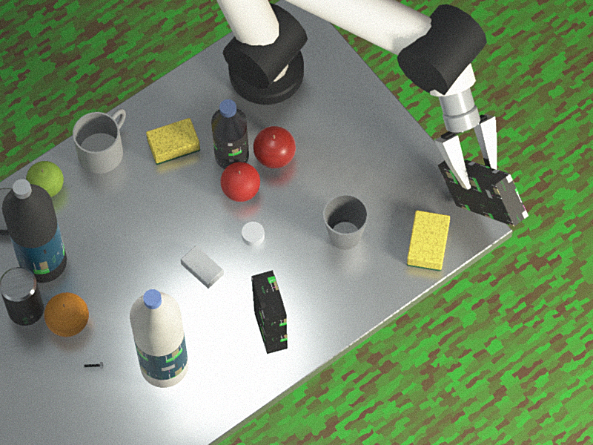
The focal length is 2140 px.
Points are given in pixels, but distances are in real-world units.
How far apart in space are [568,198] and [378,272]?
45.46 inches

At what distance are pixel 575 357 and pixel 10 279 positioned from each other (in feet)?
5.01

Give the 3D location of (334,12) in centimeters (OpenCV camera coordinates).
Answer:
(6.7, -36.5, 372.7)

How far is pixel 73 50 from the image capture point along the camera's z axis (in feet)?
16.80

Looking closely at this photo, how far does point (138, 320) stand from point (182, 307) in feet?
0.95

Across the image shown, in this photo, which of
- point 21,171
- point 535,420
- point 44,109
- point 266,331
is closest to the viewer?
point 266,331

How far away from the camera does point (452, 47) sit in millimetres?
3697

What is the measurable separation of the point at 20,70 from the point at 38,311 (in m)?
1.38

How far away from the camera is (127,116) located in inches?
159.21

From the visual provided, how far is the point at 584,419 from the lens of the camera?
4.71 metres

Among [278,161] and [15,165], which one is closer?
[278,161]

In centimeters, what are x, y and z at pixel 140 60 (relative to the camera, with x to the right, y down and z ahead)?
(-37.3, -38.7, 510.8)

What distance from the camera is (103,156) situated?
393.6 centimetres

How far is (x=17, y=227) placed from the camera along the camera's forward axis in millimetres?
3691

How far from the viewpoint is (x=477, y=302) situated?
483.6 centimetres

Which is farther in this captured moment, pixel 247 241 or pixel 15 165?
pixel 15 165

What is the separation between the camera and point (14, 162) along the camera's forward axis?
16.392 feet
